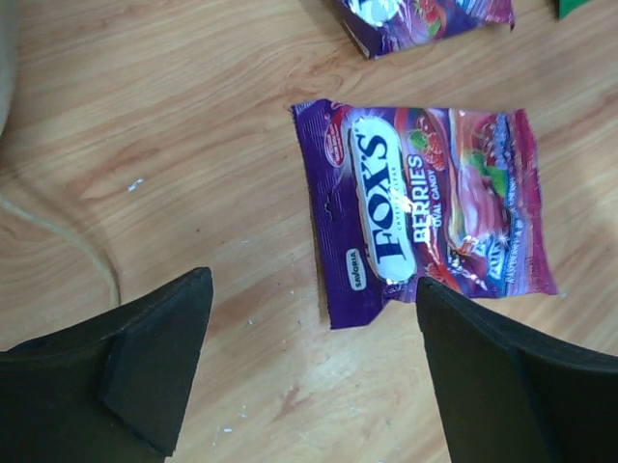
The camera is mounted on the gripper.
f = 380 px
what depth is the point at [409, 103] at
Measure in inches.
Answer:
10.3
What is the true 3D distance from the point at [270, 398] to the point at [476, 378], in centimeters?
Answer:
14.8
